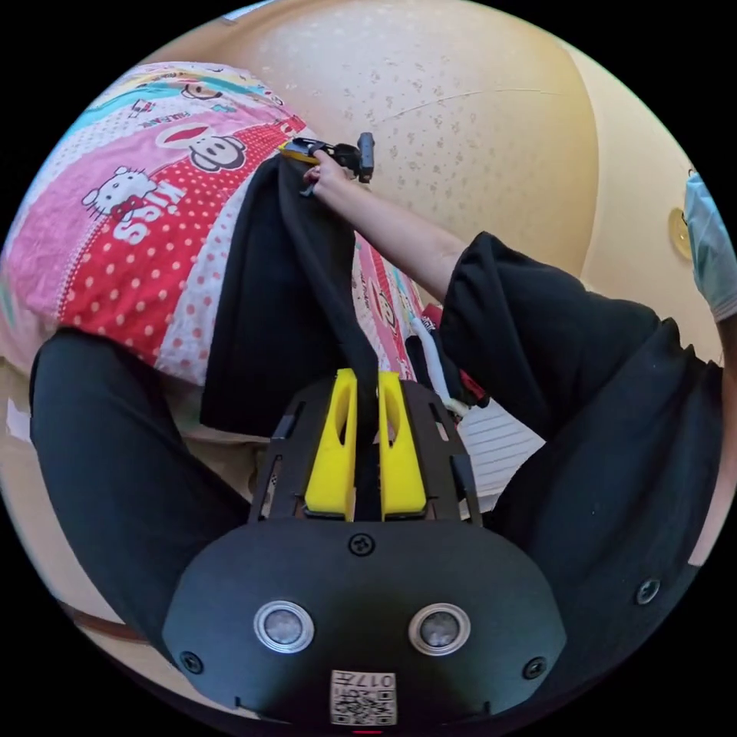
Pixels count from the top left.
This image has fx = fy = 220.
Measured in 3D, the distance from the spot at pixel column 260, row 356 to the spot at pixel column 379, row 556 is nineteen centimetres.
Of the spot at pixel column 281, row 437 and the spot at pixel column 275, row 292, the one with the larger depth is the spot at pixel column 275, row 292.
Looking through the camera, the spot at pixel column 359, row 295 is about forty-eight centimetres away.
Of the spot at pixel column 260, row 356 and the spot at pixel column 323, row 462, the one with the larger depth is the spot at pixel column 260, row 356.
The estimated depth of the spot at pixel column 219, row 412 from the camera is eighteen centimetres.
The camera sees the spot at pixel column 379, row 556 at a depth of four centimetres.
